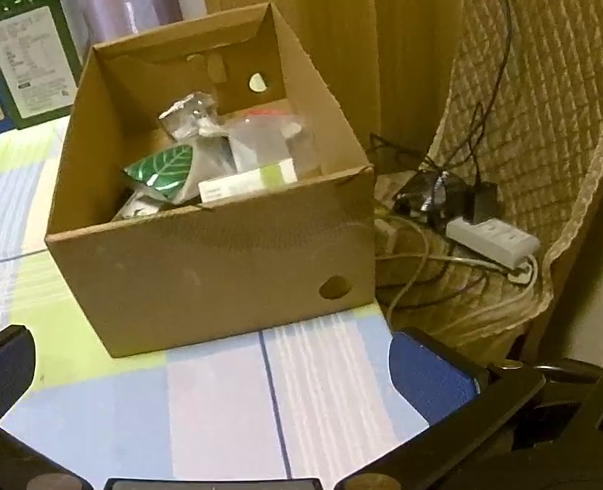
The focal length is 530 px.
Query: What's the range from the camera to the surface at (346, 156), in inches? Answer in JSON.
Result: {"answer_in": 15.8}
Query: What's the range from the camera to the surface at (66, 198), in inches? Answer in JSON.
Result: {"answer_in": 14.6}
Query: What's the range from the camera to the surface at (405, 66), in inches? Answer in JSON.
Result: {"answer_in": 40.3}
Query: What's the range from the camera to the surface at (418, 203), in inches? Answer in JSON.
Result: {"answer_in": 37.2}
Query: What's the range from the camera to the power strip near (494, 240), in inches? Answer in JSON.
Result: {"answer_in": 32.5}
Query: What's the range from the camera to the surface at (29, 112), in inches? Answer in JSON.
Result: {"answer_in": 26.7}
